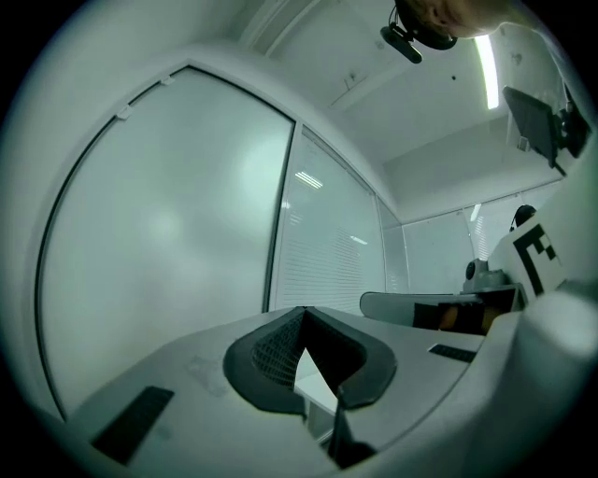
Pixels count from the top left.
Camera-to-surface at (339, 147) range? ~124 centimeters
Camera-to-surface at (357, 212) range? ~118 centimeters
Camera-to-surface at (400, 158) range? ~246 centimeters
